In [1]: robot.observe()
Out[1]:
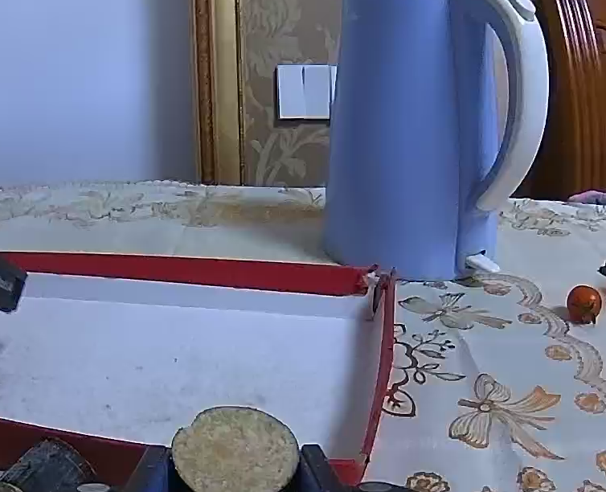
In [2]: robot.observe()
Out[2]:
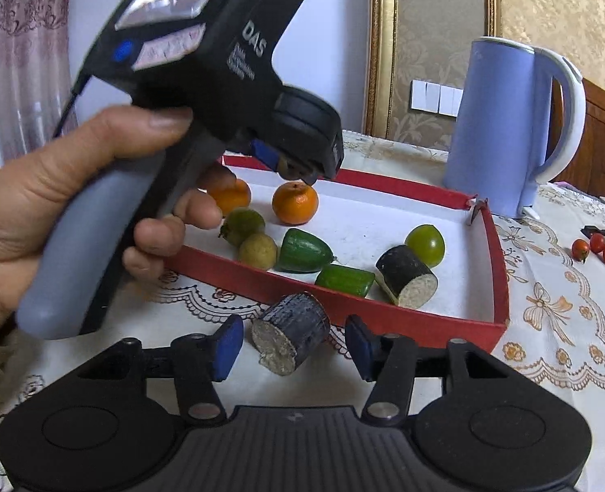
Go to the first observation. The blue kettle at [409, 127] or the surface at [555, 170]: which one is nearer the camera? The blue kettle at [409, 127].
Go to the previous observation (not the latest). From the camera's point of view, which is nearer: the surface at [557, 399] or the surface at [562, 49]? The surface at [557, 399].
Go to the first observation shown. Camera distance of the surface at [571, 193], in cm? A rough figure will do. 100 centimeters.
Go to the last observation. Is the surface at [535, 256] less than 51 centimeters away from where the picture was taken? Yes.
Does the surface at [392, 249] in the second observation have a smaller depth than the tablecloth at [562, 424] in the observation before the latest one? Yes.
